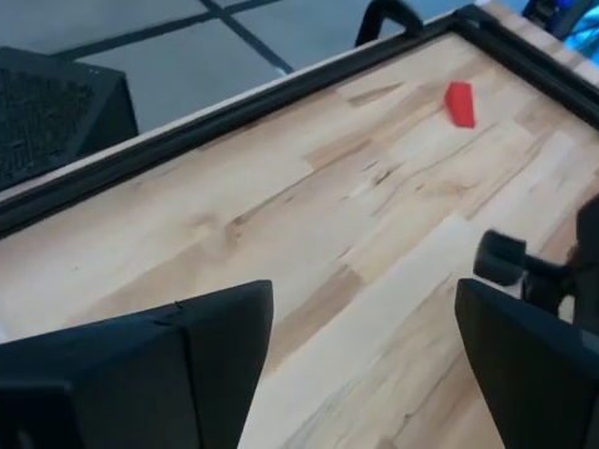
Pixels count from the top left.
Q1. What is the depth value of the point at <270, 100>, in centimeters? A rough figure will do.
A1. around 48 cm

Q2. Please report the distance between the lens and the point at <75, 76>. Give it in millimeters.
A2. around 854 mm

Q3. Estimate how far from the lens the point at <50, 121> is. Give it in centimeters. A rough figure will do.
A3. around 78 cm

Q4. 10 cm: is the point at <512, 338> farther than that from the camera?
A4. no

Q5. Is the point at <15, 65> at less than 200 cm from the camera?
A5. yes

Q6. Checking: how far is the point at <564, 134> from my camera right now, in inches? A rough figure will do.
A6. around 22 in

